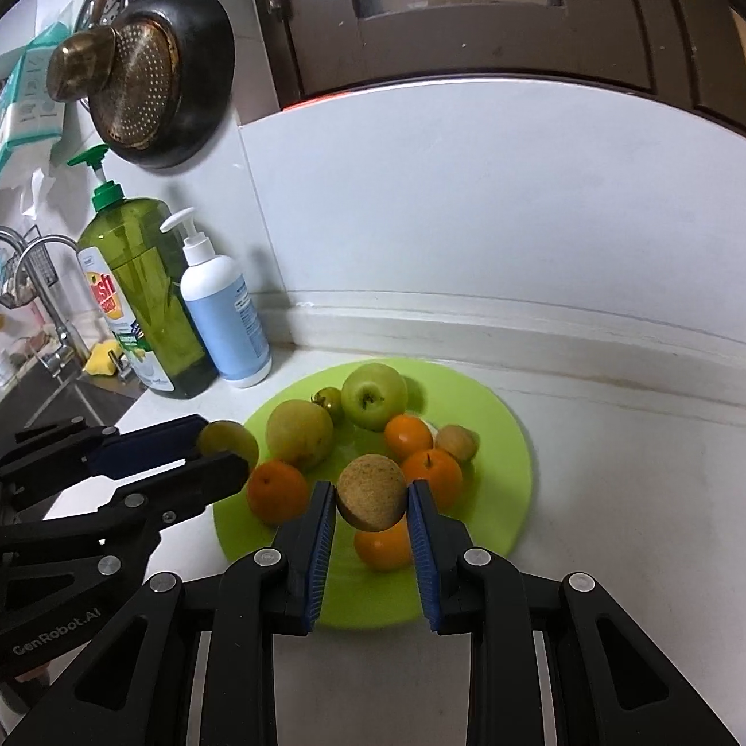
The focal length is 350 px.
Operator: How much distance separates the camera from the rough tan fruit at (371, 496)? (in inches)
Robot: 4.4 inches
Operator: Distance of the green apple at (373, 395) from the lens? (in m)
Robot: 0.248 metres
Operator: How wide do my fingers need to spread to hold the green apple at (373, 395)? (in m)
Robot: 0.049 metres
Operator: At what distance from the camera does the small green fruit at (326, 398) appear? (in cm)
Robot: 27.1 centimetres
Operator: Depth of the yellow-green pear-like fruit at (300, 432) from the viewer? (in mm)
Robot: 231 millimetres
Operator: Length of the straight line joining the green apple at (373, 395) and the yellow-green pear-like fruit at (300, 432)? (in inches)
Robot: 2.2 inches
